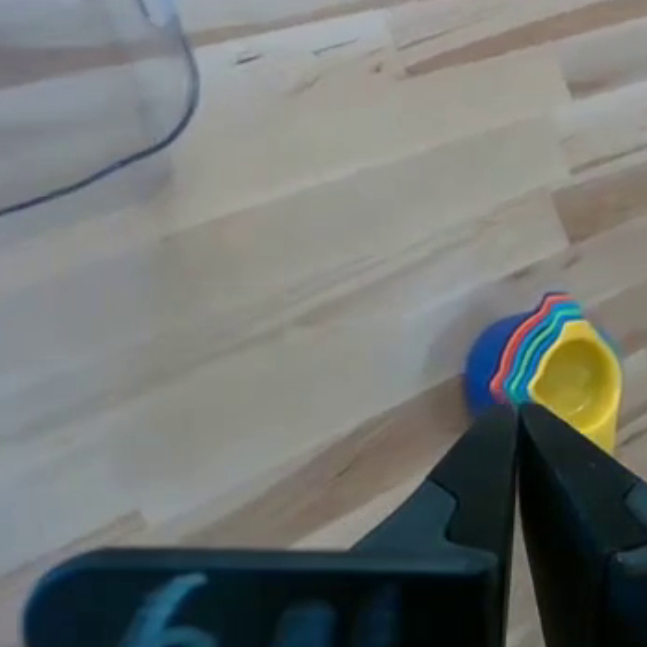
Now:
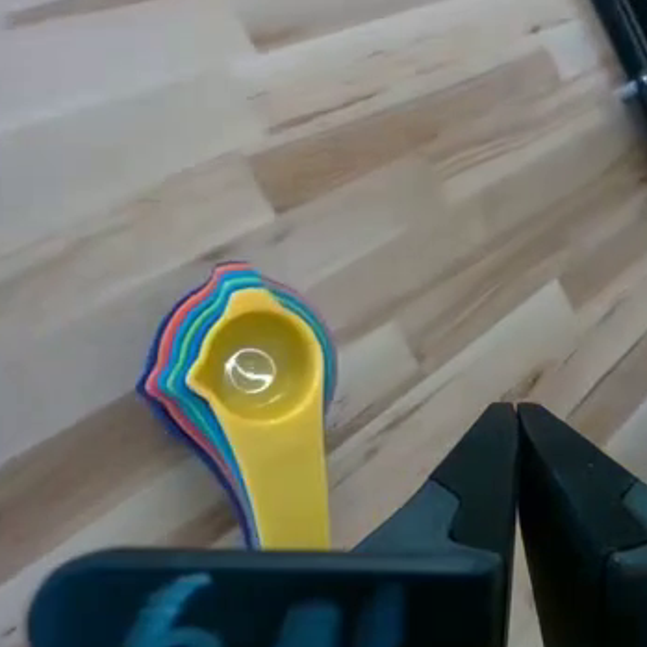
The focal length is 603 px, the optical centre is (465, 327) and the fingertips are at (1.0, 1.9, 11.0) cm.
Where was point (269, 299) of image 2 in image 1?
[591, 331]
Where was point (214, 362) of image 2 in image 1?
[546, 376]
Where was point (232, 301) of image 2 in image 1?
[565, 329]
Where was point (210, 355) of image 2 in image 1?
[545, 370]
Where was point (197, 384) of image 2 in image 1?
[534, 393]
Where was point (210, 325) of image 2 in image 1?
[547, 346]
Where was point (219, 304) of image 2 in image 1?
[553, 330]
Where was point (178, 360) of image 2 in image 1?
[520, 370]
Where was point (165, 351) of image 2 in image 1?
[508, 360]
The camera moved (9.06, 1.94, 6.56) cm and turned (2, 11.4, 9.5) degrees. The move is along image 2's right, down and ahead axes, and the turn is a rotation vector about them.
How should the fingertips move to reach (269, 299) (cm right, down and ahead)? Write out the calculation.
Same point in image 1: (591, 331)
Lens distortion: small
Corrected for the turn = (591, 331) rotated by (-2, -11.4, -9.5) degrees = (470, 341)
Shift in x = 470 - 269 = 201 px
Pixels from centre = 470 - 465 = 5 px
Depth = (focal length * move right - pixels from centre * move ahead) / shift = (603 * 9.06 - 5 * 6.56) / 201 = (5463.18 - 32.8) / 201 = 5430.38 / 201 = 27.0 cm
Right of the camera = (x - centre x) * depth / focal length = (269 - 465) * 27.0 / 603 = -8.8 cm
Down from the camera = (y - centre y) * depth / focal length = (299 - 327) * 27.0 / 603 = -1.3 cm
Offset = (right, down, depth) - fingertips = (-8.8, -1.3, 27.0) - (1.0, 1.9, 11.0) = (-9.8, -3.2, 16.0) cm
Between the fingers? no
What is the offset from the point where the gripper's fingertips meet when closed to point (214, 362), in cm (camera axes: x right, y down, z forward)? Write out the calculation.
Same point in image 1: (546, 376)
Lens distortion: small
Corrected for the turn = (546, 376) rotated by (-2, -11.4, -9.5) degrees = (435, 393)
Shift in x = 435 - 214 = 221 px
Pixels from centre = 435 - 465 = -30 px
Depth = (focal length * move right - pixels from centre * move ahead) / shift = (603 * 9.06 - (-30) * 6.56) / 221 = (5463.18 - (-196.8)) / 221 = 5659.98 / 221 = 25.6 cm
Right of the camera = (x - centre x) * depth / focal length = (214 - 465) * 25.6 / 603 = -10.7 cm
Down from the camera = (y - centre y) * depth / focal length = (362 - 327) * 25.6 / 603 = 1.5 cm
Offset = (right, down, depth) - fingertips = (-10.7, 1.5, 25.6) - (1.0, 1.9, 11.0) = (-11.7, -0.4, 14.6) cm
Between the fingers? no
